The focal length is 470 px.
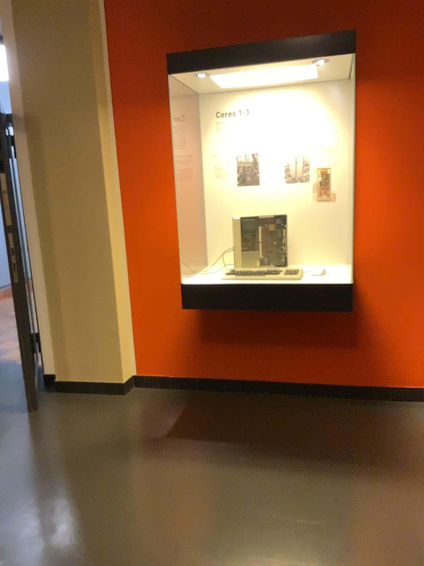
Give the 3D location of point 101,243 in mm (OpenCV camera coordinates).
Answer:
(-746, -229, 3211)

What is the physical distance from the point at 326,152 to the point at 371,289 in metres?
1.04

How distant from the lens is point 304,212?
94.0 inches

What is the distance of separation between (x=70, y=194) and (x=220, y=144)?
3.51 feet

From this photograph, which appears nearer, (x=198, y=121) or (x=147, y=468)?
(x=147, y=468)

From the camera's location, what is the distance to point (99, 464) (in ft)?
8.11

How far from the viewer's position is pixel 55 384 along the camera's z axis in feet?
11.6

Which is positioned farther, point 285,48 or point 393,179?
point 393,179

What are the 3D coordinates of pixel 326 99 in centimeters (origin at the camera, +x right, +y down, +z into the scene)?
(66, -101, 269)

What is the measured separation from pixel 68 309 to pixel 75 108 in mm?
1367

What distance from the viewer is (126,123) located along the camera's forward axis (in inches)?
124

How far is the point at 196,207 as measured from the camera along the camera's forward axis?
10.2 ft

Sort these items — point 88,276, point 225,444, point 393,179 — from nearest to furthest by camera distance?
point 225,444
point 393,179
point 88,276

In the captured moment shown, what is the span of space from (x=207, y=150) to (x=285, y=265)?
3.27ft

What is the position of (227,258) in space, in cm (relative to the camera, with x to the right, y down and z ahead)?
(11, -12, 304)

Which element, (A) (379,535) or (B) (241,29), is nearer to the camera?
(A) (379,535)

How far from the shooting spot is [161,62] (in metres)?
2.99

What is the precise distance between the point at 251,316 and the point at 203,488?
1226mm

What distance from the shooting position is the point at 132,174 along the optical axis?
322 centimetres

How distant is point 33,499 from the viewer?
222cm

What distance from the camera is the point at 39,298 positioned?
11.5 feet

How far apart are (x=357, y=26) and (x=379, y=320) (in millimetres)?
1748

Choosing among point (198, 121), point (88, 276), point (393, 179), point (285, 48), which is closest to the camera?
point (285, 48)
